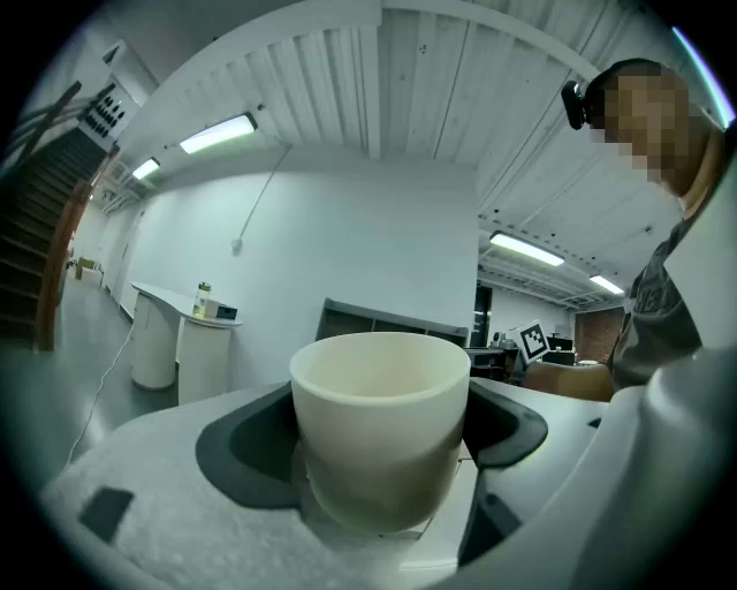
Depth reading at the cup @ 379,426? I need it in millimetres.
50 millimeters
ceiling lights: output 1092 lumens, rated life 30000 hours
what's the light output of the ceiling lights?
1092 lumens
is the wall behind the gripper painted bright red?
no, it's white
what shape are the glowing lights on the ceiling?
long rectangles
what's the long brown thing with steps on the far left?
it's a staircase.
Pick the farther one: the spot at 499,364 or the spot at 460,244.
The spot at 460,244
